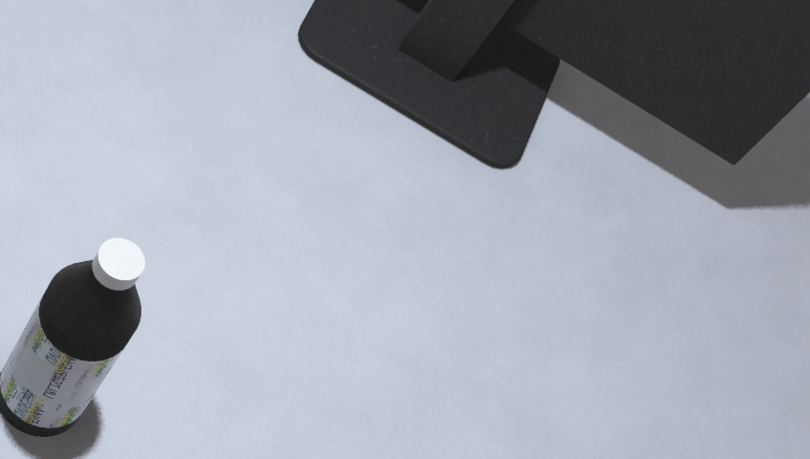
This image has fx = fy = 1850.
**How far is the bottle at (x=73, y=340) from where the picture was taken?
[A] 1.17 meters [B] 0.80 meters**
A

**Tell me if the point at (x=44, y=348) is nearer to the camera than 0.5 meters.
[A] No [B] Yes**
A

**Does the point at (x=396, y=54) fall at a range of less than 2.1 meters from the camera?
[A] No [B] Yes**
B

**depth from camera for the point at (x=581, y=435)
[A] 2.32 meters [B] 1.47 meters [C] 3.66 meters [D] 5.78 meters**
B

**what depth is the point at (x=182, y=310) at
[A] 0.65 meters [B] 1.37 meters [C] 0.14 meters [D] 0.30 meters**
B

